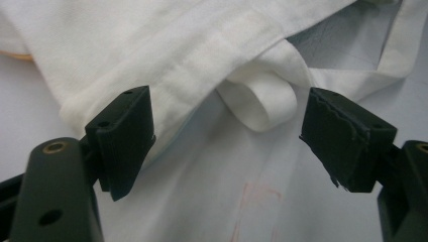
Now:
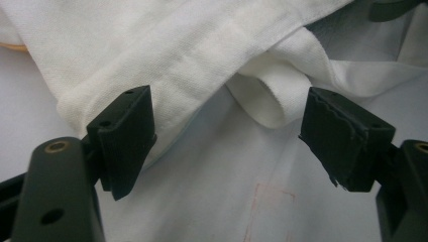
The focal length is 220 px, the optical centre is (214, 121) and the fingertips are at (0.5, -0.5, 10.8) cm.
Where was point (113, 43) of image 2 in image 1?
[112, 54]
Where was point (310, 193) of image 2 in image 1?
[295, 192]
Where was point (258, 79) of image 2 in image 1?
[245, 86]
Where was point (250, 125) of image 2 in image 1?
[240, 129]
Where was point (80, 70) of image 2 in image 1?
[82, 78]
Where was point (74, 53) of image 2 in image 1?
[76, 63]
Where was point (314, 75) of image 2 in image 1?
[296, 82]
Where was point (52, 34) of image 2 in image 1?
[57, 46]
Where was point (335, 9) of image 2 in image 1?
[315, 23]
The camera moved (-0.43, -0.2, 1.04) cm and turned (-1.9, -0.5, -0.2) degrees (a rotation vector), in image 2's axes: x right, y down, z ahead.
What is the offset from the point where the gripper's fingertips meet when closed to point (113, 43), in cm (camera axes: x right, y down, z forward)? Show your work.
Same point in image 1: (112, 54)
Lens distortion: small
With the camera's turn undone = (112, 54) rotated by (1.9, 0.5, 0.2) degrees = (113, 46)
Disparity in y = 46 - 43 = 3 px, too small to triangulate
Estimated depth ≈ 13.2 cm
Right of the camera = (x - centre x) × depth / focal length = (113 - 214) × 13.2 / 220 = -6.1 cm
Down from the camera = (y - centre y) × depth / focal length = (43 - 121) × 13.2 / 220 = -4.7 cm
Offset = (right, down, depth) - fingertips = (-6.1, -4.7, 13.2) - (0.5, -0.5, 10.8) = (-6.6, -4.2, 2.4) cm
Would the fingertips close on that exact spot? no
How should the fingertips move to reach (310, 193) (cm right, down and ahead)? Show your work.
Same point in image 1: (295, 192)
Lens distortion: small
With the camera's turn undone = (295, 192) rotated by (1.9, 0.5, 0.2) degrees = (296, 185)
Disparity in x = 296 - 310 = -14 px
Pixels from centre = 296 - 214 = 82 px
Depth = (focal length × move right - pixels from centre × move ahead) / disparity = (220 × (-0.43) - 82 × 1.04) / (-14) = (-94.6 - 85.28) / (-14) = -179.88 / (-14) = 12.8 cm
Right of the camera = (x - centre x) × depth / focal length = (310 - 214) × 12.8 / 220 = 5.6 cm
Down from the camera = (y - centre y) × depth / focal length = (193 - 121) × 12.8 / 220 = 4.2 cm
Offset = (right, down, depth) - fingertips = (5.6, 4.2, 12.8) - (0.5, -0.5, 10.8) = (5.1, 4.7, 2.0) cm
Would the fingertips close on that exact spot? no
